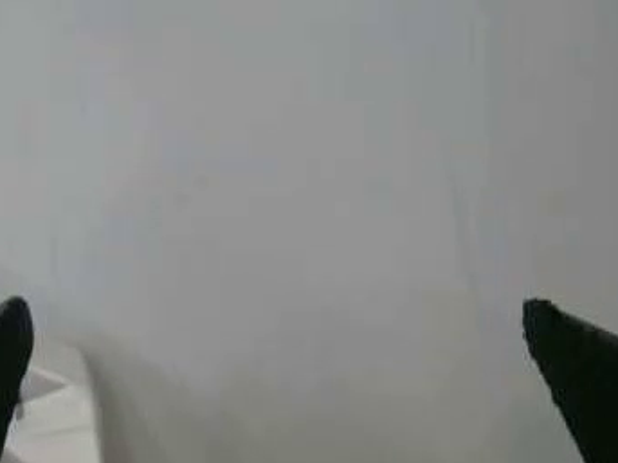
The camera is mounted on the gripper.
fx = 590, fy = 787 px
1. Is the separation between the spot at [557, 13] and the camera under 72 cm? (yes/no)
yes
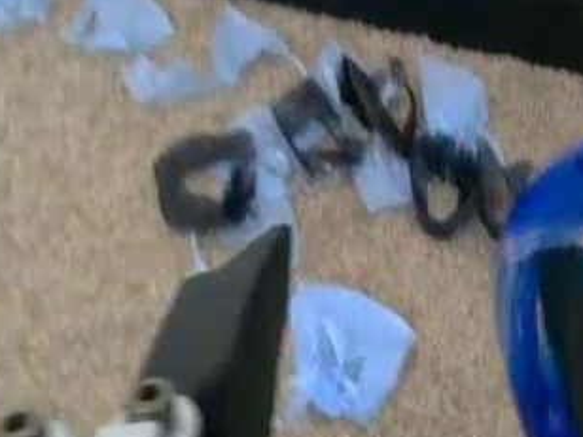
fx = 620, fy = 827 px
2. Is the separation between the spot at [245, 129] and the camera under 21 cm? (yes/no)
no
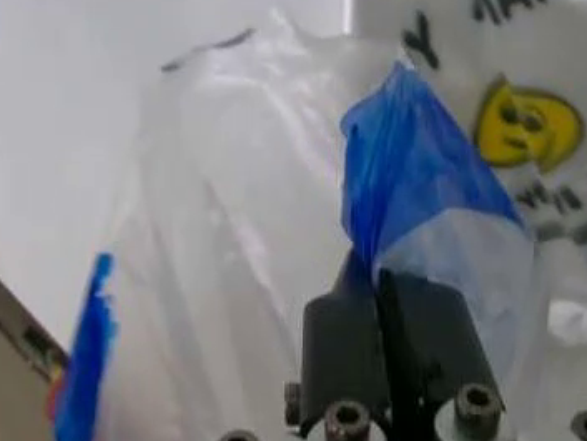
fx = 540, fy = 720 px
3. Is the separation between the spot at [524, 64] and the camera under 20 cm? (yes/no)
no
